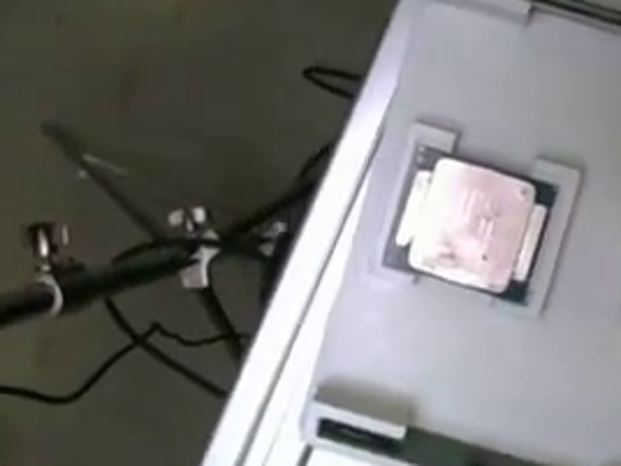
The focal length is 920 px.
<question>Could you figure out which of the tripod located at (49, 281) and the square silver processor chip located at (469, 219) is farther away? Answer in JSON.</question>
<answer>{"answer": "tripod"}</answer>
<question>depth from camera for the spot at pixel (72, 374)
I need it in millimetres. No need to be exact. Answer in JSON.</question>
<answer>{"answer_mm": 1303}</answer>
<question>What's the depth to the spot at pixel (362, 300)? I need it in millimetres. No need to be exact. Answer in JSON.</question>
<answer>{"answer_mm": 348}</answer>
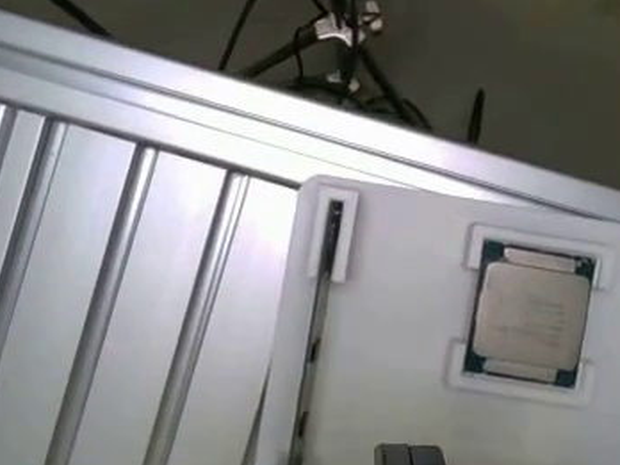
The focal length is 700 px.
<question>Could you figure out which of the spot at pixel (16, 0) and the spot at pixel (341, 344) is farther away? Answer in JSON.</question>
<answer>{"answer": "spot at pixel (16, 0)"}</answer>
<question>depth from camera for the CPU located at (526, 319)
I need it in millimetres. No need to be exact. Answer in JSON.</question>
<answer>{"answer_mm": 269}</answer>
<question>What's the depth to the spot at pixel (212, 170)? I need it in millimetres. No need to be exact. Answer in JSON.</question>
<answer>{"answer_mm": 296}</answer>
